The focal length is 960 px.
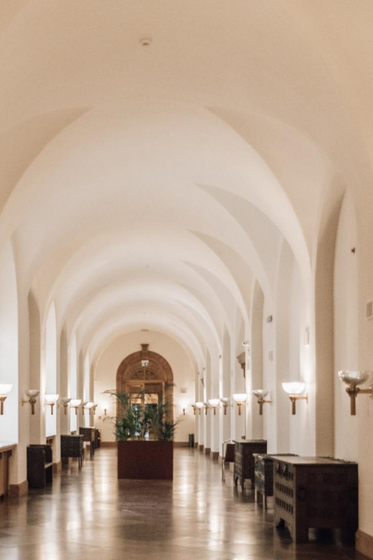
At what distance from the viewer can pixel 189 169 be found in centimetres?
1386

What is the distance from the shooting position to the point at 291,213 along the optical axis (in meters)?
12.4

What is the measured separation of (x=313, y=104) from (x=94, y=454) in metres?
23.8

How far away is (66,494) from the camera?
15763 millimetres

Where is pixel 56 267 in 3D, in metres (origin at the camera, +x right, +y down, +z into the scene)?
(-2.52, -0.24, 18.52)

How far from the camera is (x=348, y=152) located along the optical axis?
9.25 meters

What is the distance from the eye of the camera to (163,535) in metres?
10.5

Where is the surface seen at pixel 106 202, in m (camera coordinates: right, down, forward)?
(-1.37, -1.32, 16.38)

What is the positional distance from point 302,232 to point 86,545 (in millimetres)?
4876

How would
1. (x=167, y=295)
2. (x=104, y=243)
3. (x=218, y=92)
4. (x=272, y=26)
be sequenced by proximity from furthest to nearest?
(x=167, y=295), (x=104, y=243), (x=218, y=92), (x=272, y=26)

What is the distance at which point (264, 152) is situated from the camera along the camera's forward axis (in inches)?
462

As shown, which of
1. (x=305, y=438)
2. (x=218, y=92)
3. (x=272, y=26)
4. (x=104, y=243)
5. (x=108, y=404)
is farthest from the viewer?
(x=108, y=404)

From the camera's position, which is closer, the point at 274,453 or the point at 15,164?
the point at 15,164

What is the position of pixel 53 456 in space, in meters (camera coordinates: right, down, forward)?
(-2.85, 3.77, 20.46)

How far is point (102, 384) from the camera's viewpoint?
39631 millimetres

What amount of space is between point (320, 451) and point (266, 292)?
14.4 ft

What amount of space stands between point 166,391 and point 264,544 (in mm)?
29744

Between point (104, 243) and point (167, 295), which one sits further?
point (167, 295)

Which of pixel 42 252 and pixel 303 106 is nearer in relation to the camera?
pixel 303 106

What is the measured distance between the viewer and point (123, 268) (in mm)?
23953

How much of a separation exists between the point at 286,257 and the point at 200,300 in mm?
11591

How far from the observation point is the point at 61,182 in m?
13.6

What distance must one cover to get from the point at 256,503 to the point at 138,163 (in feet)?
16.9
